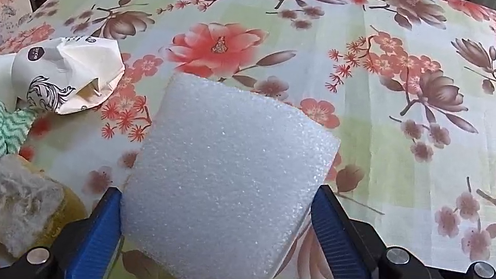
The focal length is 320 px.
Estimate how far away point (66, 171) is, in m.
0.193
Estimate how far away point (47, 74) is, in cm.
19.1
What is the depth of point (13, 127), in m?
0.188
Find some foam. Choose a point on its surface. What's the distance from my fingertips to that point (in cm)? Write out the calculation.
Where the fingertips would meet: at (222, 200), depth ≈ 12.9 cm
Foam: at (228, 201), depth ≈ 10.1 cm
Forward = object depth - fingertip depth = 10.1 - 12.9 = -2.8 cm
Right of the fingertips ≈ 0.2 cm
Down from the fingertips ≈ -0.8 cm
Total distance = √(forward² + right² + down²) = √((-2.8)² + 0.2² + (-0.8)²) = 2.9 cm
